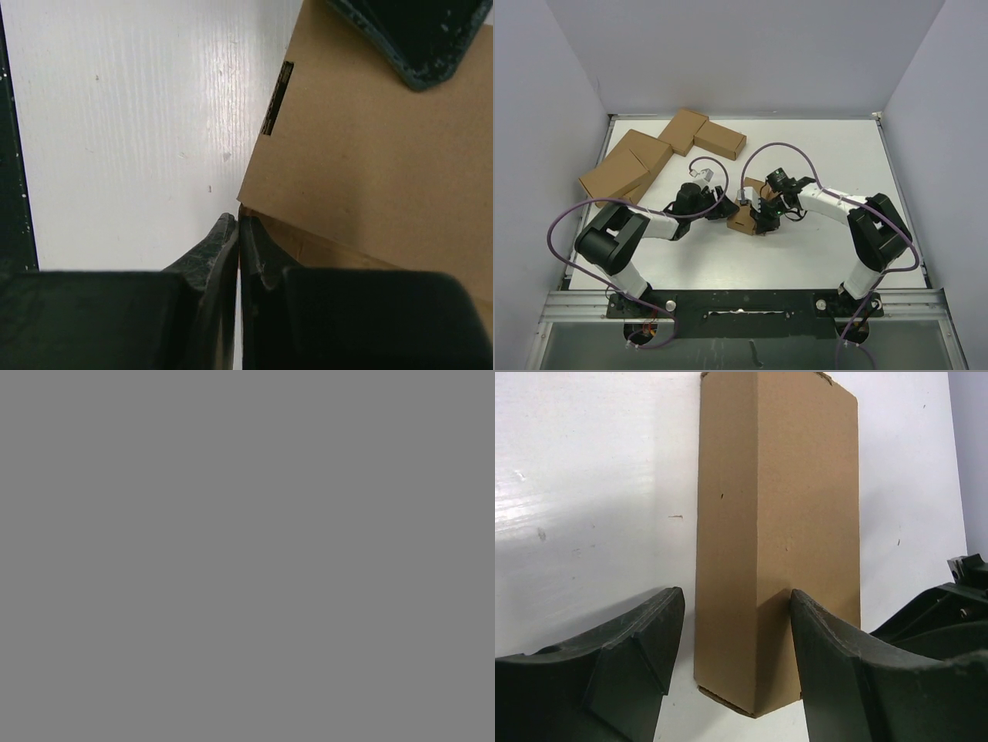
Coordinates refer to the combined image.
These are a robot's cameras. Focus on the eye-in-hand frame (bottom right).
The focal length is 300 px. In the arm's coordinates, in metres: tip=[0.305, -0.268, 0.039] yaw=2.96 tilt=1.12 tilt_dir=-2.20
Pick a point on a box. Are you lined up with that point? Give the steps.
Box: pixel (776, 526)
Going straight down, the gripper lands at: (732, 591)
Offset right in the image: about 0.010 m
Offset up in the image: about 0.031 m
Image right, in the arm's axes = (cos(yaw), sin(yaw)) = (cos(2.96), sin(2.96)) = (-0.984, 0.181)
Image up, in the arm's axes = (-sin(yaw), cos(yaw)) = (-0.181, -0.984)
Move = offset right * image right + offset up * image up = 0.010 * (-0.984, 0.181) + 0.031 * (-0.181, -0.984) = (-0.015, -0.029) m
Goal = tip + move = (0.305, -0.268) + (-0.015, -0.029) = (0.290, -0.297) m
Distance to move = sqrt((-0.015)^2 + (-0.029)^2) = 0.033 m
Lined up (within 0.02 m)? 0.033 >= 0.02, so no
